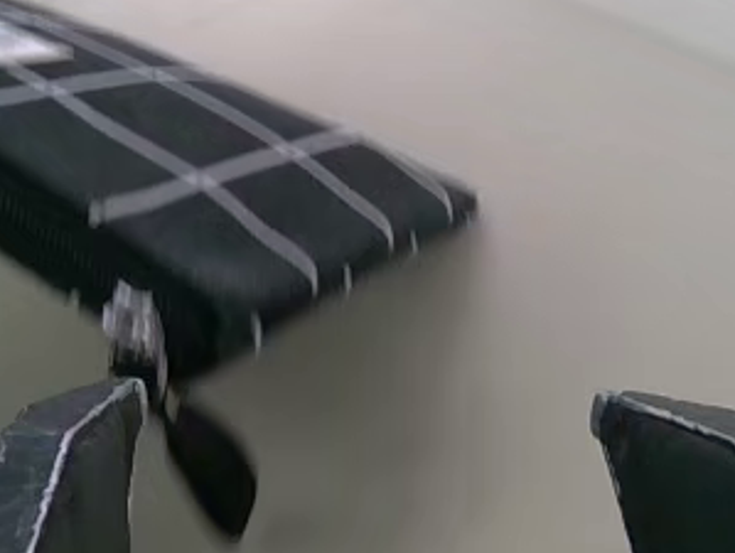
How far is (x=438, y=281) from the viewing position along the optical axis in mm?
219

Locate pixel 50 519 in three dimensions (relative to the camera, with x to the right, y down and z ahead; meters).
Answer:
(-0.022, 0.017, 0.066)

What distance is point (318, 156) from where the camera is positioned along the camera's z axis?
20.6 centimetres

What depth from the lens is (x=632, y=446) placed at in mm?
97

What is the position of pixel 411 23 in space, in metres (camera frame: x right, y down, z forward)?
(0.012, -0.072, 0.279)

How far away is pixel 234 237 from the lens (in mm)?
153

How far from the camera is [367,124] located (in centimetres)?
25.7

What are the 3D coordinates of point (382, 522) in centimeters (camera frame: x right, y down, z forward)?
(0.2, 4.4, 17.3)

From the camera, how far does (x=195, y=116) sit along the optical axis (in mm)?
197

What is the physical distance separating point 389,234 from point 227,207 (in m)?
0.034

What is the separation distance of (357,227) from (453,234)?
52mm

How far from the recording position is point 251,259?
14.8 centimetres

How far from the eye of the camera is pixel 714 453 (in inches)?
3.17

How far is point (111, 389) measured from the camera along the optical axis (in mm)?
86

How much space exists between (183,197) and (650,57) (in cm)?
15.1

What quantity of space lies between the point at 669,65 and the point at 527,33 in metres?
0.039
